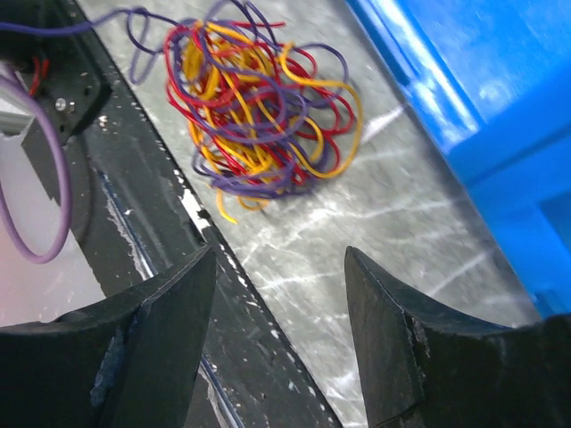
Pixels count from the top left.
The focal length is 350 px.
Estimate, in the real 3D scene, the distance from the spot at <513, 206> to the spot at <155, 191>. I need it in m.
0.219
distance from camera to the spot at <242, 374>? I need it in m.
0.224
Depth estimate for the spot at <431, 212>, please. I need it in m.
0.170
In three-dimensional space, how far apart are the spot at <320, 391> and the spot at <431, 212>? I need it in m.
0.120
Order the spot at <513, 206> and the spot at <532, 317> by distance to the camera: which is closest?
spot at <513, 206>
